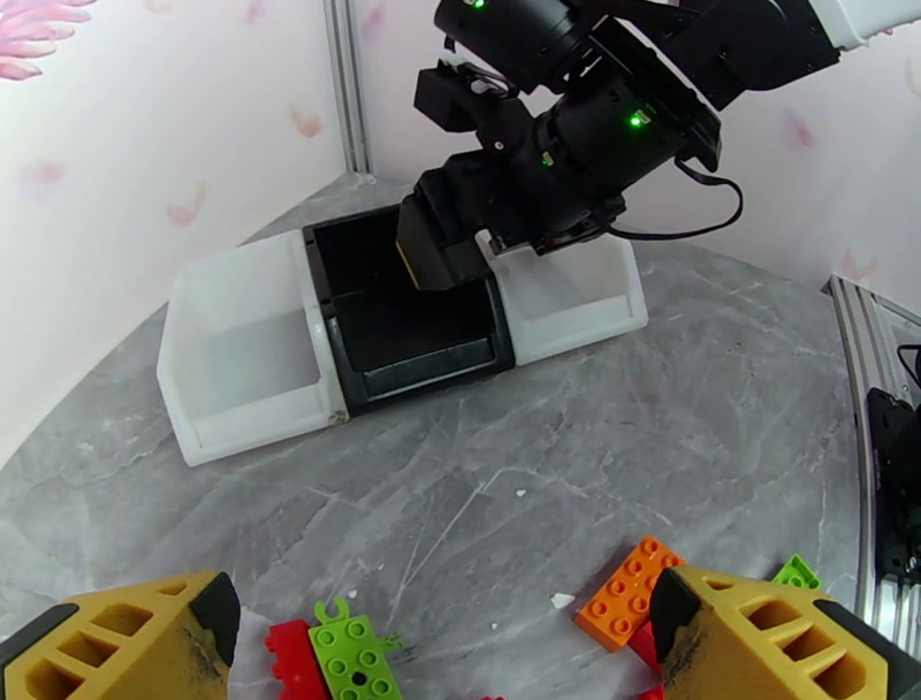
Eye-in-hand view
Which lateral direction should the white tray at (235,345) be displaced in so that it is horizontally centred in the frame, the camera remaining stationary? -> right
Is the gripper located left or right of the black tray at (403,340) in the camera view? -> right
